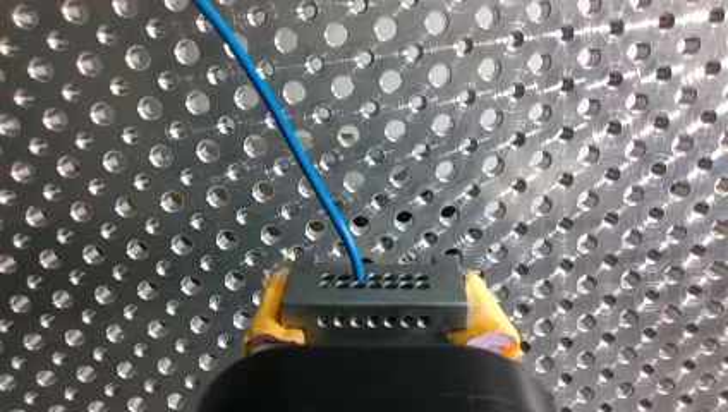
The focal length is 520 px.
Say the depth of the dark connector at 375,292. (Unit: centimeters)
about 11.7 centimeters
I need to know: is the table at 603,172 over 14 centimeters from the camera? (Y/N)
Y
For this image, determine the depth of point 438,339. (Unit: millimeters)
about 116 millimeters
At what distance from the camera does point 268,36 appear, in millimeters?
about 206 millimeters
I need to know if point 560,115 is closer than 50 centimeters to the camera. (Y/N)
Y
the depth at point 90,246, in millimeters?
about 232 millimeters
